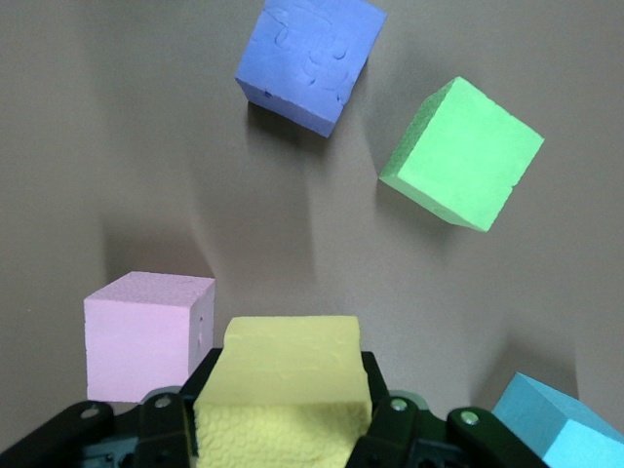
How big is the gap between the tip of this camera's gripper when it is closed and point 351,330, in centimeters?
3.5

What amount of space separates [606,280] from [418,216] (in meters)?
0.152

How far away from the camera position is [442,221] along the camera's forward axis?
10.56 inches

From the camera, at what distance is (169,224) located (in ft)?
0.864

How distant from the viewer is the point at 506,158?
0.665ft

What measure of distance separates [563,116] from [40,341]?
1.331 ft

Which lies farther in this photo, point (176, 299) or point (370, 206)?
point (370, 206)

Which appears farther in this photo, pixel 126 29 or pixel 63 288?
pixel 63 288

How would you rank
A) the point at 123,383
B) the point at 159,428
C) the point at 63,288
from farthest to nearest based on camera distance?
the point at 63,288
the point at 123,383
the point at 159,428

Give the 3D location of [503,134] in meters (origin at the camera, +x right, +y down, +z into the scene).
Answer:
(0.101, -0.056, 0.201)

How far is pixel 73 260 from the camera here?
26.5cm

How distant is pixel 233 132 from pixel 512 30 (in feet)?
0.650

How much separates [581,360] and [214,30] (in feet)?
1.174

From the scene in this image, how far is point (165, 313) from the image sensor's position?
0.212 metres

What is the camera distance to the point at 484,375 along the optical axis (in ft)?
0.945

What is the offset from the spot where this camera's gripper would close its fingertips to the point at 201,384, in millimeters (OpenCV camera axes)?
(-28, -12, -37)

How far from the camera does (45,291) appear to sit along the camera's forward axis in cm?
26.8

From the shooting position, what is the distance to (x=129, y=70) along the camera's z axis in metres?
0.247

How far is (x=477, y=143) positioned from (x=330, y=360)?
13.8 centimetres

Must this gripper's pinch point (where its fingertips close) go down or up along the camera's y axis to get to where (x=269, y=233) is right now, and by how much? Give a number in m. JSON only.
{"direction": "up", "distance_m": 0.065}

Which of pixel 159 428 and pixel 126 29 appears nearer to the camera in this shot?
pixel 159 428

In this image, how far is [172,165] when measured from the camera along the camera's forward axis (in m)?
0.257

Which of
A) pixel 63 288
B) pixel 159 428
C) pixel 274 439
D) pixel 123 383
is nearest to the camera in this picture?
pixel 159 428

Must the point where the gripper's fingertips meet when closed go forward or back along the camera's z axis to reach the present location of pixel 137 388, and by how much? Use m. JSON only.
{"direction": "forward", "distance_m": 0.054}

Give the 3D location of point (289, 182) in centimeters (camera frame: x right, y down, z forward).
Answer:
(-1.8, -3.8, 26.1)

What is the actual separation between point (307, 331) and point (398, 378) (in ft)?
0.483

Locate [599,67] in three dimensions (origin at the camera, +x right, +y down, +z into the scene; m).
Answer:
(0.193, -0.116, 0.255)
